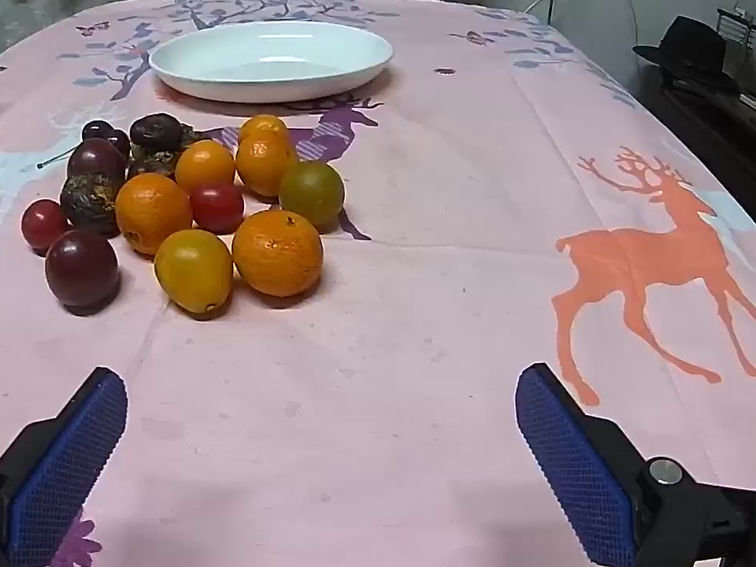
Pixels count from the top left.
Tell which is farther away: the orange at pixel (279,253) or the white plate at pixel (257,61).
the white plate

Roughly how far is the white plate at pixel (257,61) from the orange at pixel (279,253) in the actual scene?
38.3 cm

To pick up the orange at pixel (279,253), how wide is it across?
4.2 cm

